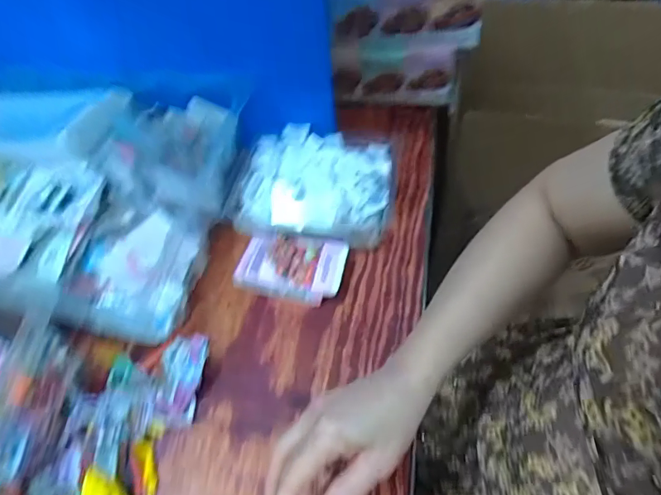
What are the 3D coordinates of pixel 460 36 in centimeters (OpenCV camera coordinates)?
(18.1, -29.2, 65.0)

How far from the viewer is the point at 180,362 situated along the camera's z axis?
0.48m

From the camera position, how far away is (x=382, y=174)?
0.62m

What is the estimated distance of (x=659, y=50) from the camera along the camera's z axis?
1.00 m

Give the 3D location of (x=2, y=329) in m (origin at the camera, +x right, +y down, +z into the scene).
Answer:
(-0.321, 0.081, 0.459)

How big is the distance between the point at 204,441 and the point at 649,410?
38.5 cm

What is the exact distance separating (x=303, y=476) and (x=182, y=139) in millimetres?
437

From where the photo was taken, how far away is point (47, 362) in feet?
1.45

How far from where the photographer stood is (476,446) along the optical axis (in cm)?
44.3

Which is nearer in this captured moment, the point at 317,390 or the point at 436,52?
the point at 317,390

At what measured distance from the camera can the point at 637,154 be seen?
29.1 cm

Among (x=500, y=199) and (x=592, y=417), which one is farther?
(x=500, y=199)

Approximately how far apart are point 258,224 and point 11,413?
12.47 inches

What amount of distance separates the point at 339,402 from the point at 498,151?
0.65m

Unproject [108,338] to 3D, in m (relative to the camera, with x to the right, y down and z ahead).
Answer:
(-0.235, 0.096, 0.497)

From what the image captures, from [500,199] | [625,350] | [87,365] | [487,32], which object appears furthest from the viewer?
[500,199]

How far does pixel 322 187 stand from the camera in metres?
0.60

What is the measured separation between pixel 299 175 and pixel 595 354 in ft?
1.40

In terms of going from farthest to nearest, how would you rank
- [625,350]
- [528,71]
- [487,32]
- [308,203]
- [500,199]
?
[500,199] > [528,71] > [487,32] > [308,203] > [625,350]

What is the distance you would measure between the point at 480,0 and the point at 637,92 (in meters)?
0.61

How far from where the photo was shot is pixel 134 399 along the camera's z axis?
0.47 metres

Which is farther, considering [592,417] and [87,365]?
[87,365]

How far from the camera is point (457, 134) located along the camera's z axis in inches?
28.77
